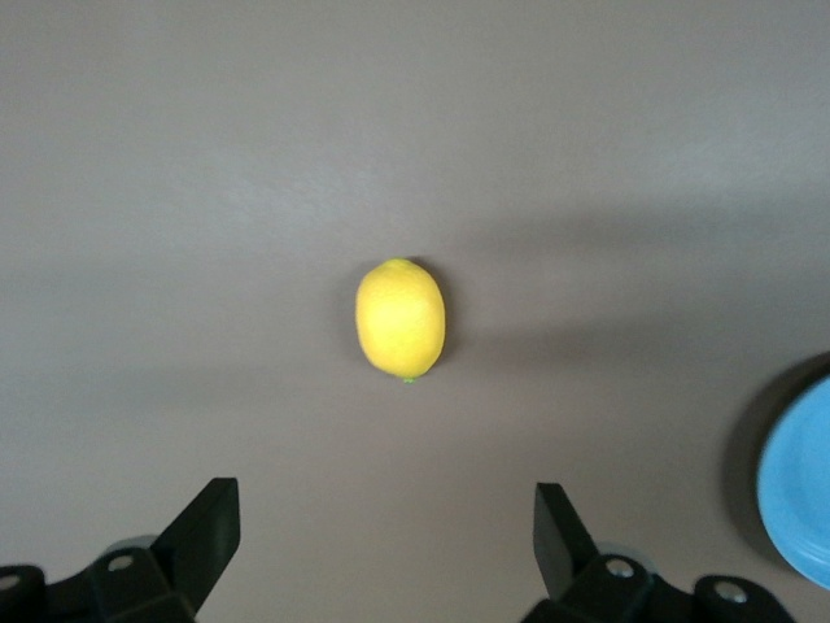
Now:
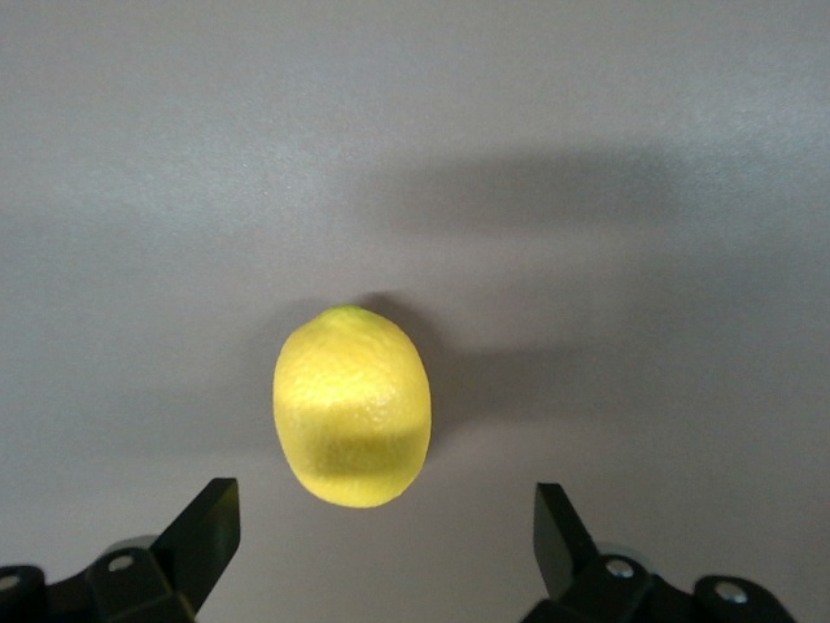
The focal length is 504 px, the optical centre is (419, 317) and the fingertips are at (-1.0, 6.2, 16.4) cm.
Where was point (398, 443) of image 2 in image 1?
[426, 332]
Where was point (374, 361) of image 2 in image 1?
[413, 283]
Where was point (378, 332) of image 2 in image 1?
[415, 270]
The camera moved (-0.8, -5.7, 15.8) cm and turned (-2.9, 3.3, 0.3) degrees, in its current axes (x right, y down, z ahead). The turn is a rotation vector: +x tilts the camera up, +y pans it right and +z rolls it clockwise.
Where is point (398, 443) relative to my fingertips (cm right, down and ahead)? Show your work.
Same point in image 1: (426, 332)
Lens distortion: small
With the camera's turn undone = (426, 332) rotated by (2.9, -3.3, -0.3) degrees = (397, 307)
Shift in y = 307 - 443 = -136 px
Pixels from centre = 307 - 317 = -10 px
Depth = (focal length * move down - pixels from centre * move ahead) / shift = (504 * (-5.7) - (-10) * 15.8) / (-136) = (-2872.8 - (-158)) / (-136) = -2714.8 / (-136) = 20.0 cm
Right of the camera = (x - centre x) * depth / focal length = (398 - 419) * 20.0 / 504 = -0.8 cm
Down from the camera = (y - centre y) * depth / focal length = (443 - 317) * 20.0 / 504 = 5.0 cm
From the fingertips = (right, down, depth) - fingertips = (-0.8, 5.0, 20.0) - (-1.0, 6.2, 16.4) = (0.2, -1.2, 3.6) cm
Between the fingers? no
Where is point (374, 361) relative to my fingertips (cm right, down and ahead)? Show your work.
Same point in image 1: (413, 283)
Lens distortion: small
With the camera's turn undone = (413, 283) rotated by (2.9, -3.3, -0.3) degrees = (384, 257)
Shift in y = 257 - 361 = -104 px
Pixels from centre = 257 - 317 = -60 px
Depth = (focal length * move down - pixels from centre * move ahead) / shift = (504 * (-5.7) - (-60) * 15.8) / (-104) = (-2872.8 - (-948)) / (-104) = -1924.8 / (-104) = 18.5 cm
Right of the camera = (x - centre x) * depth / focal length = (374 - 419) * 18.5 / 504 = -1.7 cm
Down from the camera = (y - centre y) * depth / focal length = (361 - 317) * 18.5 / 504 = 1.6 cm
From the fingertips = (right, down, depth) - fingertips = (-1.7, 1.6, 18.5) - (-1.0, 6.2, 16.4) = (-0.7, -4.6, 2.1) cm
Between the fingers? no
